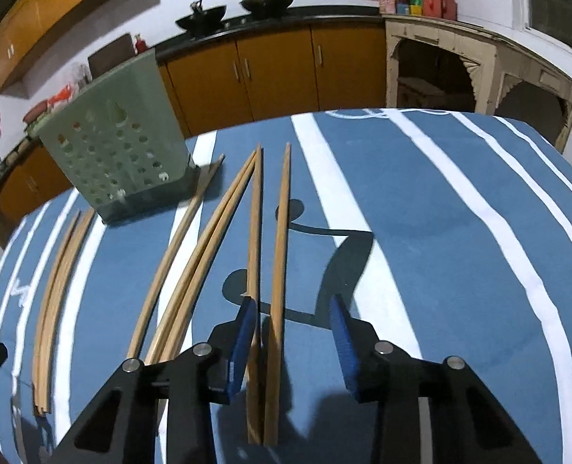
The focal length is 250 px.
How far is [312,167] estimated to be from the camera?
0.756ft

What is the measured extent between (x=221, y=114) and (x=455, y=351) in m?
1.428

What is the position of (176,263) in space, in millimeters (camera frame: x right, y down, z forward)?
(-86, 24, 177)

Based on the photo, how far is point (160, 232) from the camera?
203mm

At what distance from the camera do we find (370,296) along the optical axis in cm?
13.9

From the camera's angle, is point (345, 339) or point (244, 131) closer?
point (345, 339)

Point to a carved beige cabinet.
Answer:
(477,70)

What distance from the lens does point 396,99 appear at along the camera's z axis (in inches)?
44.48

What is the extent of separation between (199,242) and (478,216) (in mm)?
233

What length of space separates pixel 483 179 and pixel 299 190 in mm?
197

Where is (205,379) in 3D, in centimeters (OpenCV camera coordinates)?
(-2.6, 4.7, 6.5)

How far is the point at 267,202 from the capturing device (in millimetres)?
207

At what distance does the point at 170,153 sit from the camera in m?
0.193

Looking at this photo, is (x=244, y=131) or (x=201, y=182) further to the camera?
(x=244, y=131)

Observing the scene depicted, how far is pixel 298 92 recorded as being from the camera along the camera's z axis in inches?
47.17

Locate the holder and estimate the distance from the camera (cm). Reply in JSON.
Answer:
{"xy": [115, 149], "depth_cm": 17.0}

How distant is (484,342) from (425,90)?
1138 mm

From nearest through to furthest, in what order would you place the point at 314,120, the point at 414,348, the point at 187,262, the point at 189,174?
the point at 414,348
the point at 187,262
the point at 189,174
the point at 314,120

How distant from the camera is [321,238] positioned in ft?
0.567
